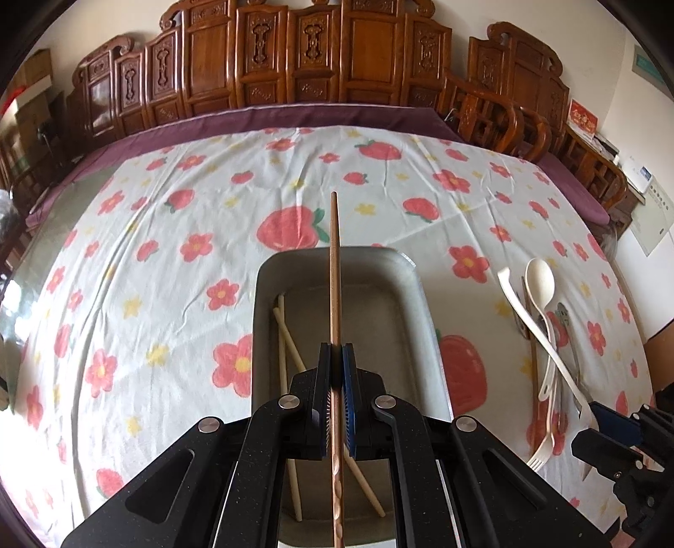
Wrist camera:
The point at <161, 119> appears at a camera distance of 83.0 centimetres.
Looking at the point at <402, 103> and the point at <311, 245>, the one further back is the point at <402, 103>.
As far as I can tell, the point at <145, 233> is 28.1 centimetres from the camera.
The estimated distance from the point at <398, 362> to the point at <311, 245> is 15.0 centimetres.
A straight line from the point at <380, 102> to the point at <402, 103> would be 9.7 centimetres long.
A string stretched from the point at <145, 233> to the point at <153, 198> would measure 8.7 centimetres.
In this image, the depth of the point at <153, 198> is roughly 32.3 centimetres.
